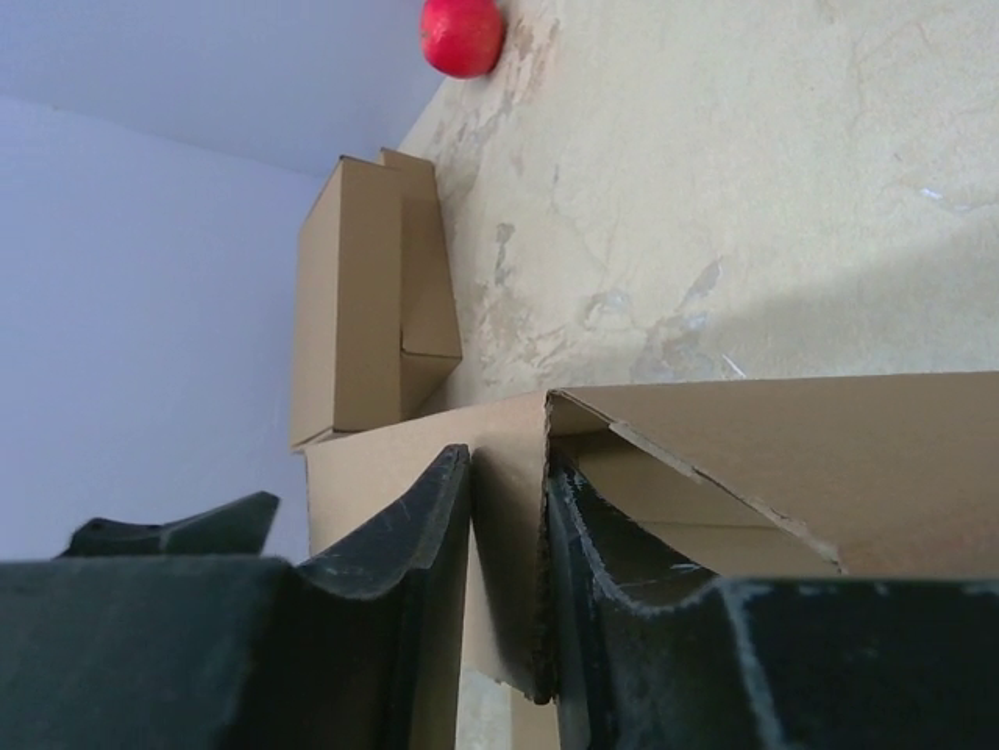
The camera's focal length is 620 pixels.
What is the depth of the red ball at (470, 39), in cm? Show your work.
Real span ≈ 7.4 cm
Endpoints: (422, 39), (503, 39)
Apparent span = 503 - 422 = 81 px
Distance = focal length × real span / apparent span = 620 × 7.4 / 81 = 56.6 cm
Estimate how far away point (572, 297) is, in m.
0.447
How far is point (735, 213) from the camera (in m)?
0.326
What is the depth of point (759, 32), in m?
0.321
